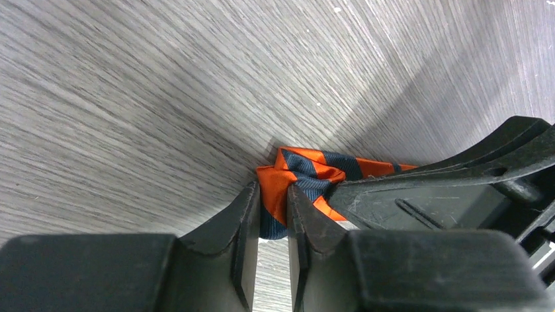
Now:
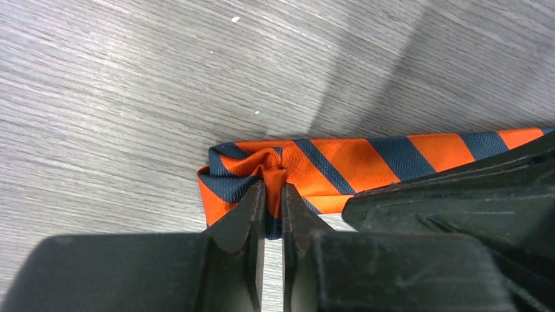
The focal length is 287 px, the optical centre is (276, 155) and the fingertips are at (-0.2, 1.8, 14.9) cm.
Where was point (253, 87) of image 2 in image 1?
[325, 79]
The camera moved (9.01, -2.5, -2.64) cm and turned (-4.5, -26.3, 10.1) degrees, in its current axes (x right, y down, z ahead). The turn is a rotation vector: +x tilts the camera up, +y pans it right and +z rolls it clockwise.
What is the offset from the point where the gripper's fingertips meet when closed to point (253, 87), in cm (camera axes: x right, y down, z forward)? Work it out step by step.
In image 1: (325, 79)
Lens distortion: small
With the camera's turn undone = (325, 79) rotated by (4.5, 26.3, -10.1) degrees = (466, 13)
Shift in x = 466 − 253 = 213 px
Pixels from centre = 466 − 276 = 190 px
Depth = (focal length × move right − pixels from centre × move ahead) ÷ shift = (287 × 9.01 − 190 × (-2.64)) ÷ 213 = (2585.87 − (-501.6)) ÷ 213 = 3087.47 ÷ 213 = 14.5 cm
Right of the camera = (x − centre x) × depth ÷ focal length = (253 − 276) × 14.5 ÷ 287 = -1.2 cm
Down from the camera = (y − centre y) × depth ÷ focal length = (87 − 155) × 14.5 ÷ 287 = -3.4 cm
Offset = (right, down, depth) − fingertips = (-1.2, -3.4, 14.5) − (-0.2, 1.8, 14.9) = (-1.0, -5.2, -0.4) cm
Between the fingers? no
